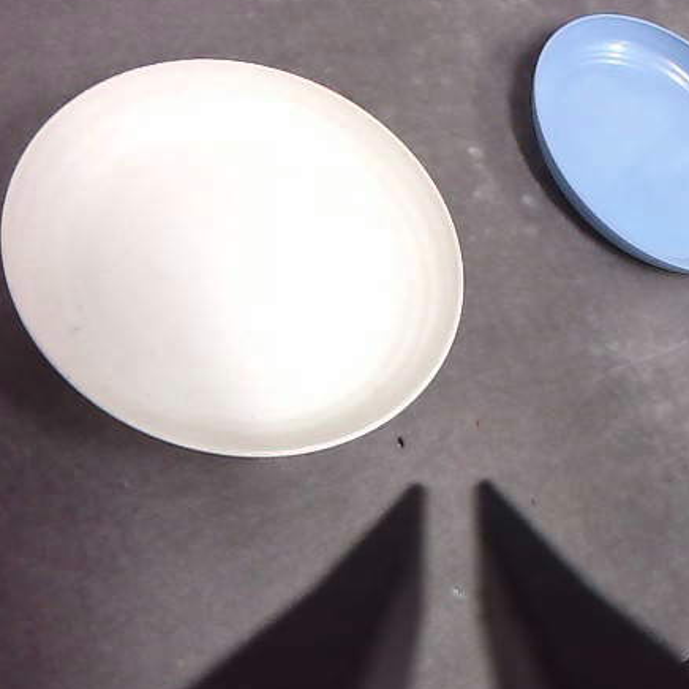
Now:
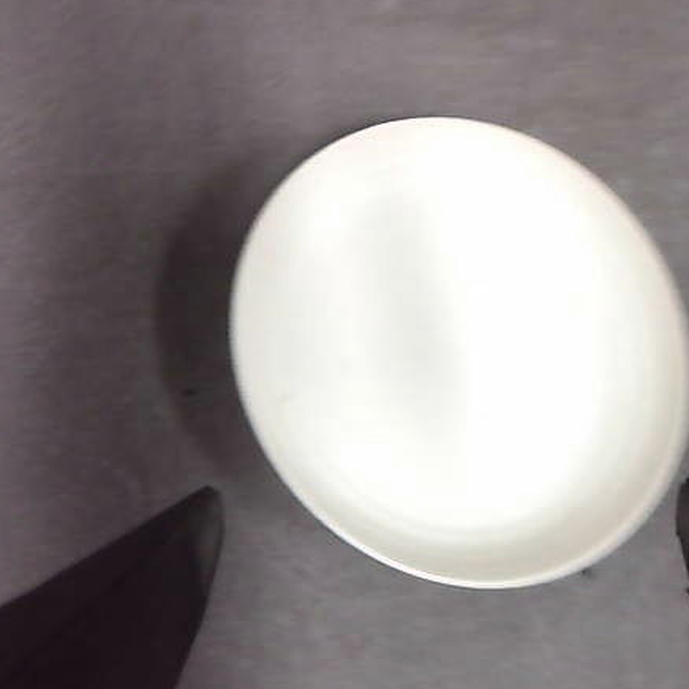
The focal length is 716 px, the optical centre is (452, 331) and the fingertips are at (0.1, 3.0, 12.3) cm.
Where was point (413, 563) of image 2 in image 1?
[224, 447]
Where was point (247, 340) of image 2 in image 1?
[21, 279]
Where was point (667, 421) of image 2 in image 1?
[451, 299]
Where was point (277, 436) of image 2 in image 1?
[71, 363]
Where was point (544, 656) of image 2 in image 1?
[372, 519]
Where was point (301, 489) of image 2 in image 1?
[103, 403]
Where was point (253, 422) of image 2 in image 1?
[44, 353]
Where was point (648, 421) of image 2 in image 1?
[434, 301]
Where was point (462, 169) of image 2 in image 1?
[220, 108]
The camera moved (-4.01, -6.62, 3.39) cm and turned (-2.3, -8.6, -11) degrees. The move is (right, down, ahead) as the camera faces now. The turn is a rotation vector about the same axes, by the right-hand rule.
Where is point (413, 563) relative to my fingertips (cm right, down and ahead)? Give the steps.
In image 1: (224, 447)
Lens distortion: small
Without the rotation = (224, 447) rotated by (2.3, 8.6, 11) degrees = (324, 380)
Shift in y = 380 − 563 = -183 px
Pixels from centre = 380 − 331 = 49 px
Depth = (focal length × move down − pixels from centre × move ahead) ÷ shift = (716 × (-6.62) − 49 × 3.39) ÷ (-183) = (-4739.92 − 166.11) ÷ (-183) = -4906.03 ÷ (-183) = 26.8 cm
Right of the camera = (x − centre x) × depth ÷ focal length = (413 − 452) × 26.8 ÷ 716 = -1.5 cm
Down from the camera = (y − centre y) × depth ÷ focal length = (563 − 331) × 26.8 ÷ 716 = 8.7 cm
Offset = (right, down, depth) − fingertips = (-1.5, 8.7, 26.8) − (0.1, 3.0, 12.3) = (-1.6, 5.7, 14.5) cm
Is that point where the fingertips would close? no
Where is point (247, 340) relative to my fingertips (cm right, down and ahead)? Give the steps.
In image 1: (21, 279)
Lens distortion: small
Without the rotation = (21, 279) rotated by (2.3, 8.6, 11) degrees = (172, 189)
Shift in y = 189 − 340 = -151 px
Pixels from centre = 189 − 331 = -142 px
Depth = (focal length × move down − pixels from centre × move ahead) ÷ shift = (716 × (-6.62) − (-142) × 3.39) ÷ (-151) = (-4739.92 − (-481.38)) ÷ (-151) = -4258.54 ÷ (-151) = 28.2 cm
Right of the camera = (x − centre x) × depth ÷ focal length = (247 − 452) × 28.2 ÷ 716 = -8.1 cm
Down from the camera = (y − centre y) × depth ÷ focal length = (340 − 331) × 28.2 ÷ 716 = 0.4 cm
Offset = (right, down, depth) − fingertips = (-8.1, 0.4, 28.2) − (0.1, 3.0, 12.3) = (-8.2, -2.6, 15.9) cm
Is that point where the fingertips would close? no
